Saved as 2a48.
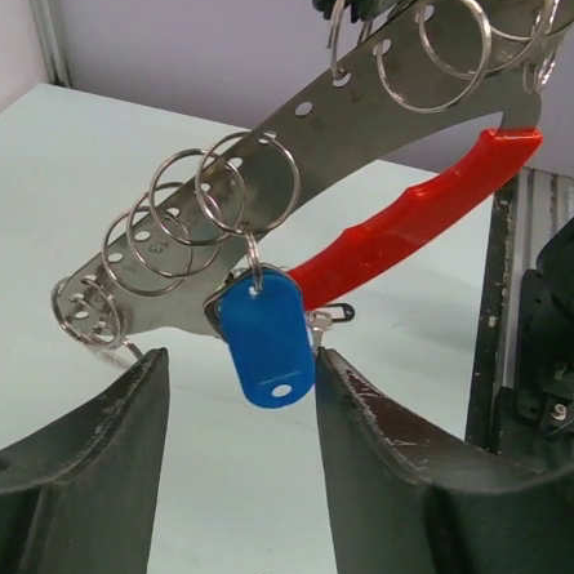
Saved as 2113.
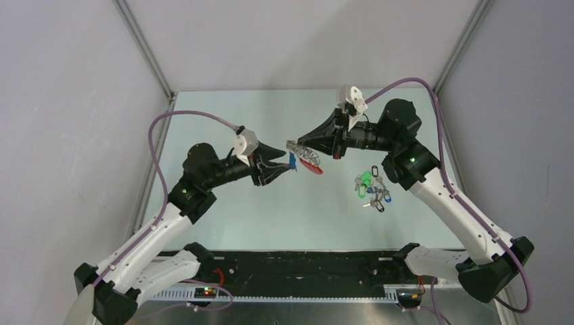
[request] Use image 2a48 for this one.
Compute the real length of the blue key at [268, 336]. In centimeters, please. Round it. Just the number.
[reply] 4
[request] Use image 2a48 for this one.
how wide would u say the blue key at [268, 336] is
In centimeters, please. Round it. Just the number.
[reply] 2
